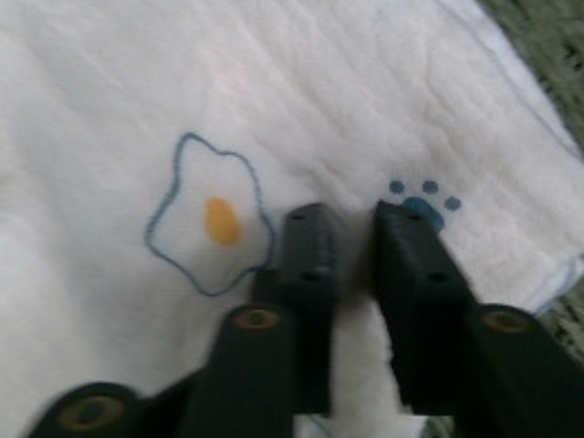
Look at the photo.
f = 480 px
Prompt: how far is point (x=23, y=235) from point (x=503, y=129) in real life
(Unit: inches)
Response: 4.5

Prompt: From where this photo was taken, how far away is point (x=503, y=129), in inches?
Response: 4.5

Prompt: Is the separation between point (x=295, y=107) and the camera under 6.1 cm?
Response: no

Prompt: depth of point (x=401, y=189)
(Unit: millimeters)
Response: 113

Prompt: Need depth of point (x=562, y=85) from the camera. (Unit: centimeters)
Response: 11.3

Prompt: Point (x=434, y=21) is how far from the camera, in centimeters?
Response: 10.8

